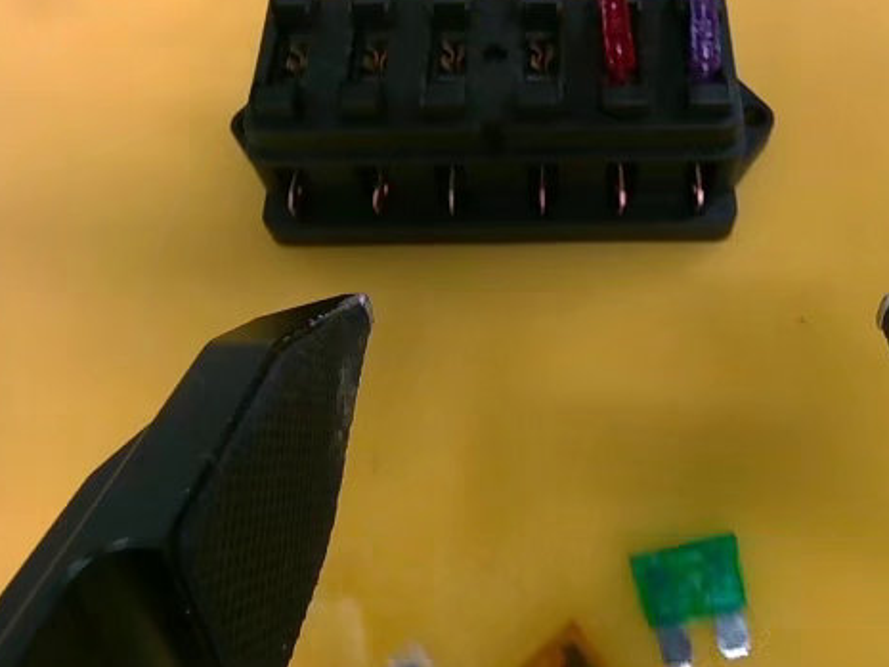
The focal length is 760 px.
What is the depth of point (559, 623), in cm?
12.2
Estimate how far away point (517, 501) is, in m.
0.132
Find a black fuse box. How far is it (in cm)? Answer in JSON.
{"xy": [438, 113], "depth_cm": 13.2}
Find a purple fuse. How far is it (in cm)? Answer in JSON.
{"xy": [706, 31], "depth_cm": 13.7}
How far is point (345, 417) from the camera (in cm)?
9.3
